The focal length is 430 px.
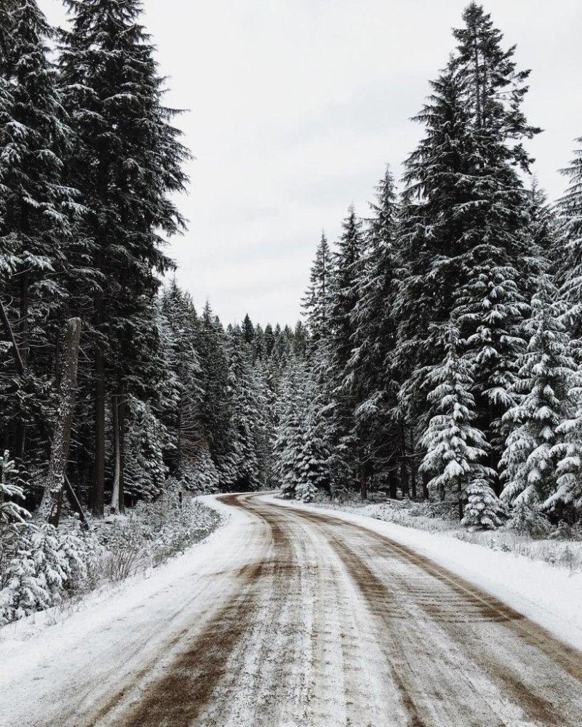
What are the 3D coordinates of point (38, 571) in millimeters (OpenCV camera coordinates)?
(-3643, 2993, 6176)

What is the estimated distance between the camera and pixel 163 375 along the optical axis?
1900 centimetres

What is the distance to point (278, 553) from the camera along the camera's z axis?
29.4 ft

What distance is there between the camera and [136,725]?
263 cm

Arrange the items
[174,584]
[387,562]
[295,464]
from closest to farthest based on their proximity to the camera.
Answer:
[174,584] < [387,562] < [295,464]

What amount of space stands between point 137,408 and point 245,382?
37790 mm

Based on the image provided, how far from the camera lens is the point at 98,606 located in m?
5.35

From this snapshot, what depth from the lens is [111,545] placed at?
32.3ft

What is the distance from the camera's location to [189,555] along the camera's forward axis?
9.33 metres

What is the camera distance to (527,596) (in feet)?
18.6

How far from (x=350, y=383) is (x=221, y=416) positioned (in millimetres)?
25272

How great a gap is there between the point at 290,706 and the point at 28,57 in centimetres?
1633

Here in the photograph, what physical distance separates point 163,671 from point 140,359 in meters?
14.1

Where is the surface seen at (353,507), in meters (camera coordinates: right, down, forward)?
(3.35, 7.65, 22.81)

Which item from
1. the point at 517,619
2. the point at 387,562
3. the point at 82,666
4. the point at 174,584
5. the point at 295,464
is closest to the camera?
the point at 82,666

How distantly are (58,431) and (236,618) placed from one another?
21.6 ft

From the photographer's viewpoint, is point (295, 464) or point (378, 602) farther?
point (295, 464)

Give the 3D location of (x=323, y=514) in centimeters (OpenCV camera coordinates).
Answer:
(146, 683, 1939)

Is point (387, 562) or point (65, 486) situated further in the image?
point (65, 486)

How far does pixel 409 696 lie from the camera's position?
302 centimetres

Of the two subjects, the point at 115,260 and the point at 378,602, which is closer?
the point at 378,602

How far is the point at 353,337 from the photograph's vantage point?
23953 mm

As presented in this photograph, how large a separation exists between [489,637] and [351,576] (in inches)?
109
